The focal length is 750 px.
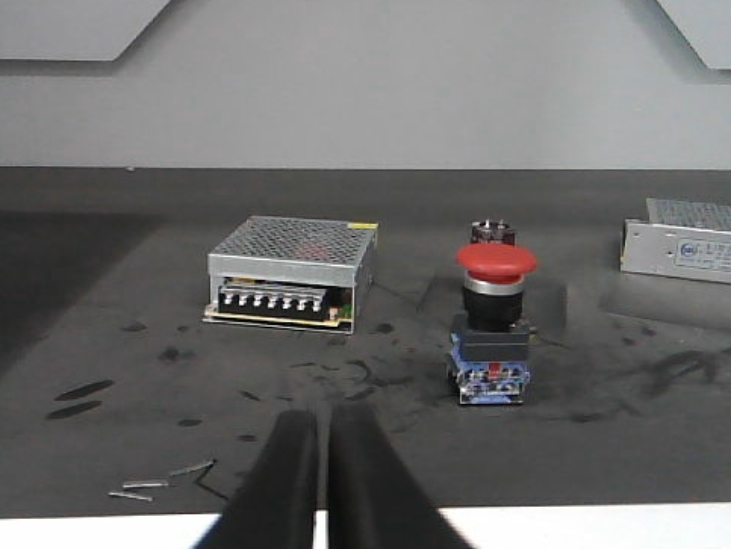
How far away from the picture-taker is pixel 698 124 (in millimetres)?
1013

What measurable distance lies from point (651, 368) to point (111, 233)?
0.45 m

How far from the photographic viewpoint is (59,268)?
55.7cm

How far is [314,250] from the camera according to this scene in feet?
1.60

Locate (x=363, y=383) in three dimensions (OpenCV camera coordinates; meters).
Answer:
(-0.001, 0.057, 0.395)

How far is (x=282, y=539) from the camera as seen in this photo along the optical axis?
0.08 meters

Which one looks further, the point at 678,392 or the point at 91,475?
the point at 678,392

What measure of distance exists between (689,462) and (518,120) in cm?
70.2

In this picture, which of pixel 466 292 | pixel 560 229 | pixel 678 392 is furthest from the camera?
pixel 560 229

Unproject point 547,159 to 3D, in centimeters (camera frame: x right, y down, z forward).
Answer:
(23.8, -15.1, 100.3)

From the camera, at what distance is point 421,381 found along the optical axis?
401 mm

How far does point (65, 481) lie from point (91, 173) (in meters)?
0.66

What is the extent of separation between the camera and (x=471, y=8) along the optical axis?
3.016 ft

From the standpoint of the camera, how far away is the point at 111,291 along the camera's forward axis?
0.51 m

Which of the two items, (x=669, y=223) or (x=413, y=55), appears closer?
(x=669, y=223)

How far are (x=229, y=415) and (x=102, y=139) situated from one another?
667 mm

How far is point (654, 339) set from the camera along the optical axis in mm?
468

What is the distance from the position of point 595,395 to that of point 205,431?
0.20 metres

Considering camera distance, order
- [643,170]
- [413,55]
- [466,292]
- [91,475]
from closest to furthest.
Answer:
[91,475] < [466,292] < [413,55] < [643,170]

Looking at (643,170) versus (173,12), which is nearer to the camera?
(173,12)

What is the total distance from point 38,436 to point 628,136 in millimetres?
871

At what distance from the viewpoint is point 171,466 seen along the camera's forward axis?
0.31 m

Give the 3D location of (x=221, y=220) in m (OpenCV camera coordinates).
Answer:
(-0.137, -0.052, 0.707)
